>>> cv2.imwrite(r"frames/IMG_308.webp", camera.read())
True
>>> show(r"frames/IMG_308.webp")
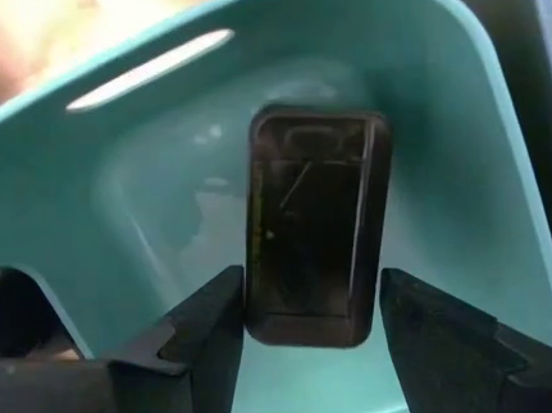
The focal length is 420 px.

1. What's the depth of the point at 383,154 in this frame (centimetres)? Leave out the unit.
9.2
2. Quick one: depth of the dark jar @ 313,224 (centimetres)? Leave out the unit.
9.5
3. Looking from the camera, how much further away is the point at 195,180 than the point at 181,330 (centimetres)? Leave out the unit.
10.5
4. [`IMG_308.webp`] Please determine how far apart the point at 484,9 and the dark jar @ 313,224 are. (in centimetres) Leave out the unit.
11.6
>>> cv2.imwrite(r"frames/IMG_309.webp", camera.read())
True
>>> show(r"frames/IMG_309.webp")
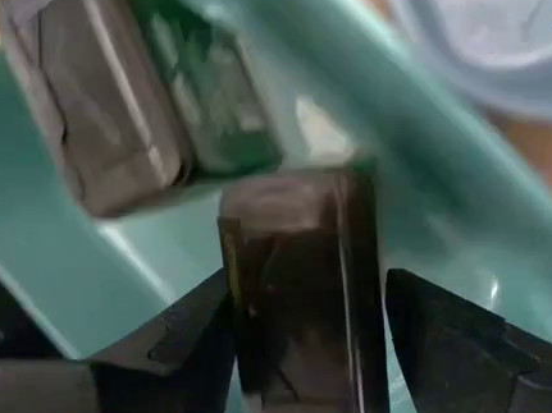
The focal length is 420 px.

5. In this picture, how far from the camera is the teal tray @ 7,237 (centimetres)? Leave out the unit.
16.2
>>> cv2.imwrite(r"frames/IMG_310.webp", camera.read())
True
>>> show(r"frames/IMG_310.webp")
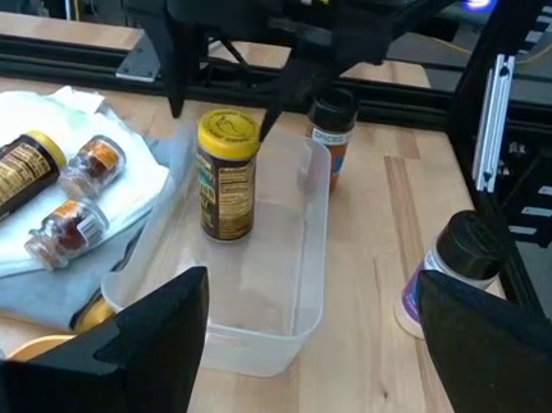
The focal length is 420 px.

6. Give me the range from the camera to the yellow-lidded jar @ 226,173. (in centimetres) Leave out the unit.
32.1
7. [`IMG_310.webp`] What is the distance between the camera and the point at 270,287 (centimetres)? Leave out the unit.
35.7
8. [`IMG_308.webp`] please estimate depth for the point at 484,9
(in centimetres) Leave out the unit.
15.3
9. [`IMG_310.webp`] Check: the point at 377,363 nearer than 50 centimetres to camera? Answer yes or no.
yes
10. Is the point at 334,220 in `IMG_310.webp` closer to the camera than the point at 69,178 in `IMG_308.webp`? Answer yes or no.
no
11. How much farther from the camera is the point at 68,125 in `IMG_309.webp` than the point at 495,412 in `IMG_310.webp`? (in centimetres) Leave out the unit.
2.5
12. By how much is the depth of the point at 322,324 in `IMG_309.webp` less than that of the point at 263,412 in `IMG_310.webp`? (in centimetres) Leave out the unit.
20.4
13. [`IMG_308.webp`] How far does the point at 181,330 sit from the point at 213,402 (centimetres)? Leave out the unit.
1.6
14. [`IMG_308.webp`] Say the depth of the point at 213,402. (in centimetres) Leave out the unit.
7.3
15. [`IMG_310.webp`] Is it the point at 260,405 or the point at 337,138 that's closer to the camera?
point at 260,405
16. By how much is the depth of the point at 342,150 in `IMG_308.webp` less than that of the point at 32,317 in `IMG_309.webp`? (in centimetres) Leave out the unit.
7.0
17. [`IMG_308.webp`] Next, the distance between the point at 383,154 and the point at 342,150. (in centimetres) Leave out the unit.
0.9
